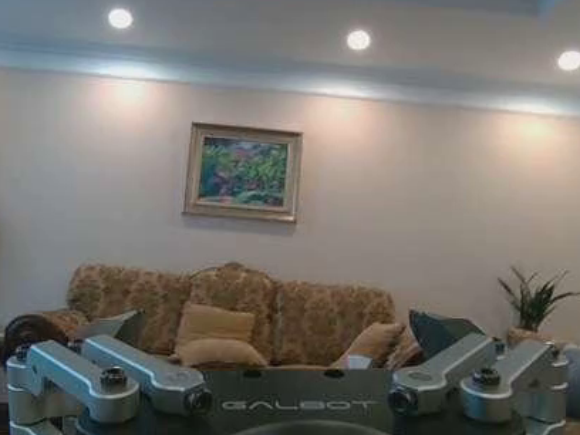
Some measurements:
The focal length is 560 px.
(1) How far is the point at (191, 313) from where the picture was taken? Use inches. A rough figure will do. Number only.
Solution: 134
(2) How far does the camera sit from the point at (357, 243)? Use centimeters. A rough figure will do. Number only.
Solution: 397
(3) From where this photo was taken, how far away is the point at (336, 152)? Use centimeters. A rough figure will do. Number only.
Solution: 404
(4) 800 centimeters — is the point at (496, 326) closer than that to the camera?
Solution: yes
